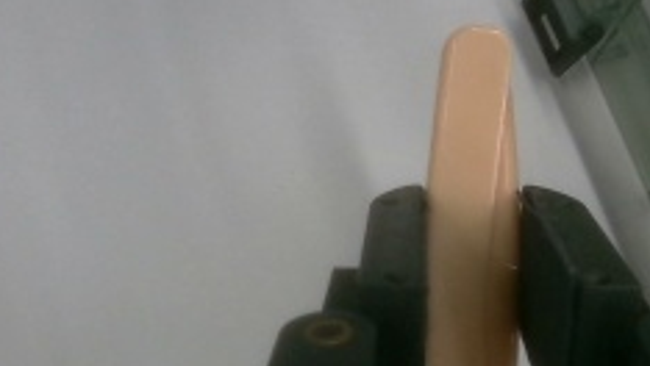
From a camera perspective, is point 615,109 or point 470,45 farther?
point 615,109

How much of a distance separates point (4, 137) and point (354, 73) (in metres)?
0.109

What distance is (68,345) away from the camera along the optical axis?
18.3cm

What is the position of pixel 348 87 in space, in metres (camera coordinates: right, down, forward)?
(0.008, -0.030, 0.191)

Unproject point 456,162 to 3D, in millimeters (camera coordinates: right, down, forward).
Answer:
(18, -3, 82)

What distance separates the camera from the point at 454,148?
82 mm

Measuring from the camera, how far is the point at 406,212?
84mm

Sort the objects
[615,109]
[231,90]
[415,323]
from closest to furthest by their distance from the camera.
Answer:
1. [415,323]
2. [615,109]
3. [231,90]

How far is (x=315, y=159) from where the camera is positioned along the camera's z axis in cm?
18.7

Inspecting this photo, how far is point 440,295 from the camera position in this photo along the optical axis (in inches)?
3.35

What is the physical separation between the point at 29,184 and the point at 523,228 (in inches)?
6.36

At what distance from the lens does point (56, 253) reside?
0.190m

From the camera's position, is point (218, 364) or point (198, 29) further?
point (198, 29)

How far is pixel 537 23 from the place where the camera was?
180mm

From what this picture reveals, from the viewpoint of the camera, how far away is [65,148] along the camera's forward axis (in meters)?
0.198

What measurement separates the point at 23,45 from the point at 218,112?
67 mm

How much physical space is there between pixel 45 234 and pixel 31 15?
0.073m

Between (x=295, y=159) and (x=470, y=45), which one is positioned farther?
(x=295, y=159)

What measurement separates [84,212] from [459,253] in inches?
5.54

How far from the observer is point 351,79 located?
0.629 ft

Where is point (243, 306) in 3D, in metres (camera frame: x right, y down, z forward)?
(-0.023, 0.036, 0.179)

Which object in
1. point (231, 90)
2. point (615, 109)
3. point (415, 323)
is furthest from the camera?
point (231, 90)

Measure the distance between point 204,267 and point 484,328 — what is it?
0.375 ft
